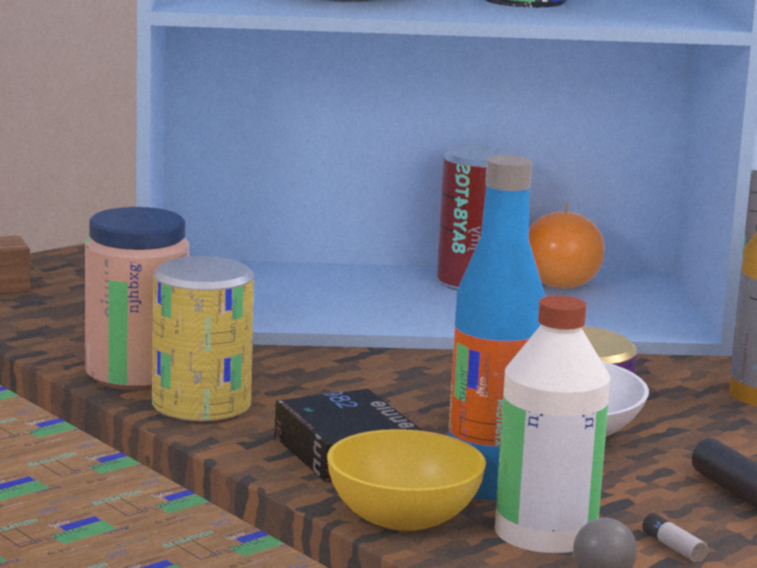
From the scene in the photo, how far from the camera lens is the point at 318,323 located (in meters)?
1.635

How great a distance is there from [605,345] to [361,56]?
385 mm

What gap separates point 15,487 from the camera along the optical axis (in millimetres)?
2870

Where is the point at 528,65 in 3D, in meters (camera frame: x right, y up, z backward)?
(0.136, 0.198, -1.757)

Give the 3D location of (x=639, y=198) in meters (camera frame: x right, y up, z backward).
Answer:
(0.243, 0.079, -1.800)

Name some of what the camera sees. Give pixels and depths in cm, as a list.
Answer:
- bowl (405, 469): 132.3 cm
- jar (125, 290): 146.4 cm

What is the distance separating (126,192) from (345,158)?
7.378ft

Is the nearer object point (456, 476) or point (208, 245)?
point (456, 476)

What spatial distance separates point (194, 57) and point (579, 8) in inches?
13.92

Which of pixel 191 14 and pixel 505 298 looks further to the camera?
pixel 191 14

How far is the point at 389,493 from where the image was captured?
123.0cm

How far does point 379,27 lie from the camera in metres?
1.534

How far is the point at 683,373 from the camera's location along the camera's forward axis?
158.5cm

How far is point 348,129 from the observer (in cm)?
176.7

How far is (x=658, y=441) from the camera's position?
1.438 meters

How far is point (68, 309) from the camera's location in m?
1.675

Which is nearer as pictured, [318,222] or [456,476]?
[456,476]

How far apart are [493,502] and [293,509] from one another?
0.448 ft
